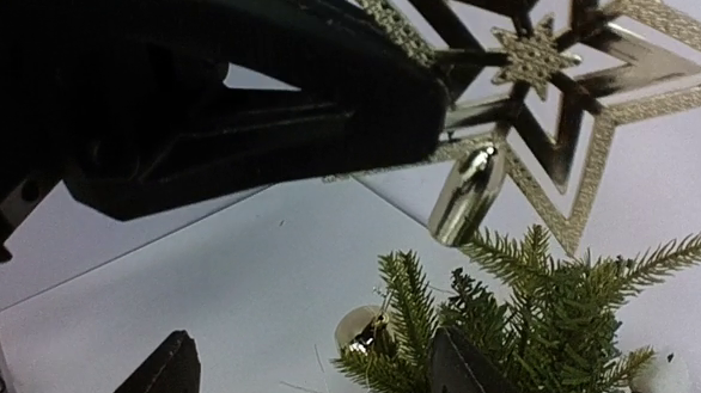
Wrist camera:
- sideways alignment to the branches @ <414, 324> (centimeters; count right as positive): 6.0
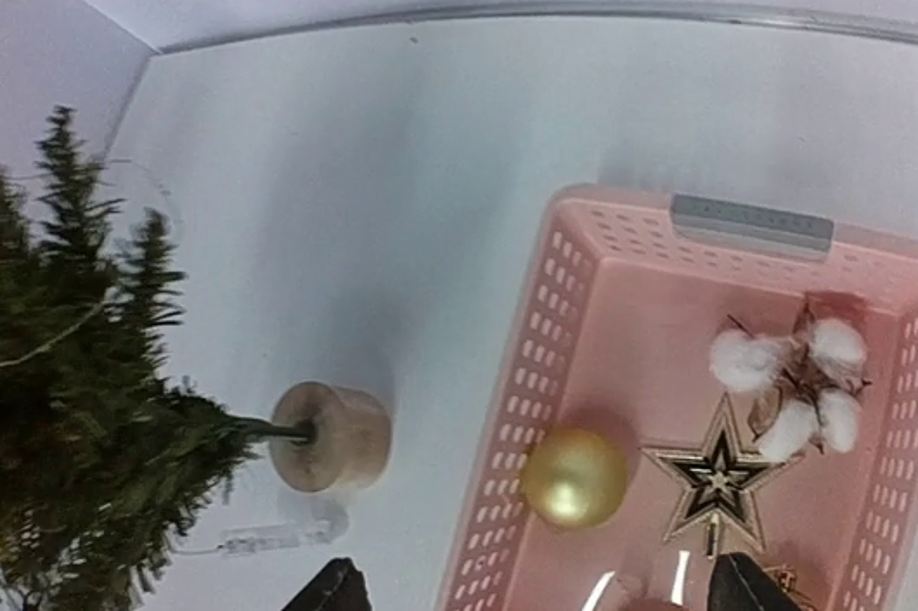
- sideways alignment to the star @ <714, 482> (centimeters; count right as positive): 10.0
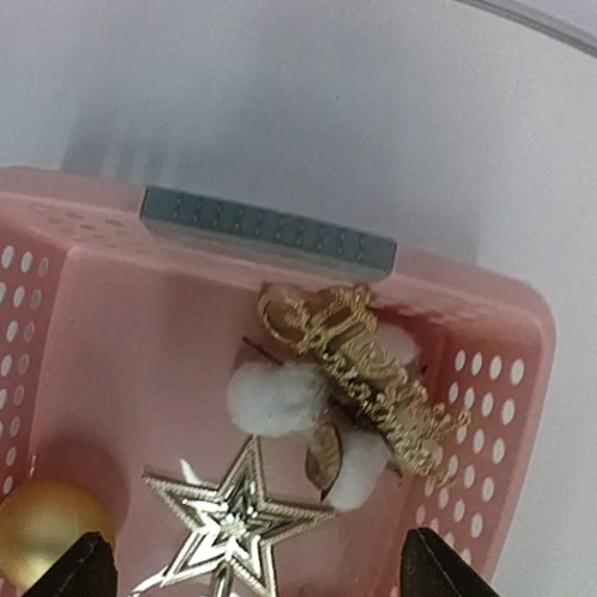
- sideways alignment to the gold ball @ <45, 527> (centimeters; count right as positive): -9.0
